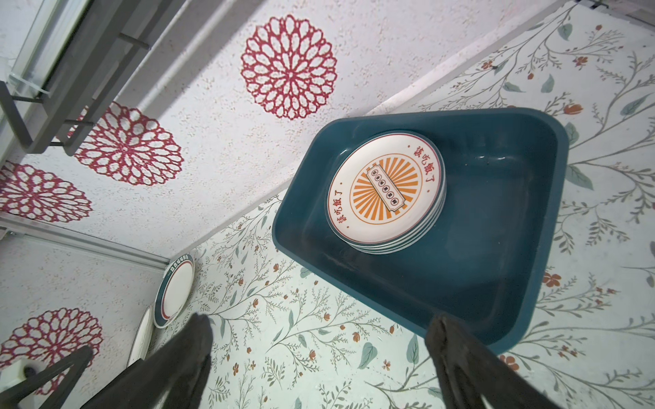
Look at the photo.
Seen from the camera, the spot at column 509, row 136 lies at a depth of 27.3 cm.
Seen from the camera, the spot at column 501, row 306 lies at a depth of 23.9 cm.
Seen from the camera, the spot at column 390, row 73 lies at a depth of 44.1 cm.
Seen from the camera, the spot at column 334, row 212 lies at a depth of 36.2 cm.
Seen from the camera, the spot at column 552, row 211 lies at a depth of 19.7 cm.
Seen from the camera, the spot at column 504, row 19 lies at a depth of 39.7 cm.
